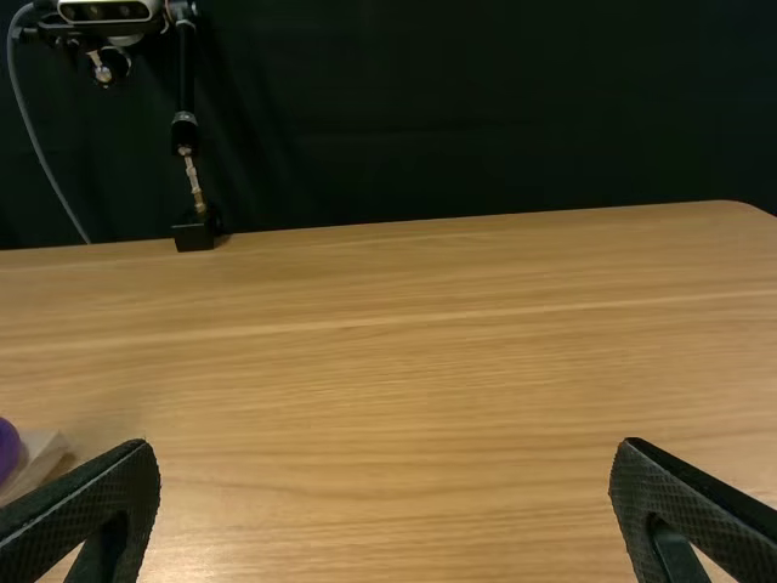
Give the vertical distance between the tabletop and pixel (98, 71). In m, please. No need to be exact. 0.21
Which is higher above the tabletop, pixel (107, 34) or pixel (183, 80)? pixel (107, 34)
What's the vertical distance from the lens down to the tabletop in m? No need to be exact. 0.23
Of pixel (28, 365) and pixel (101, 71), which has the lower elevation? pixel (28, 365)
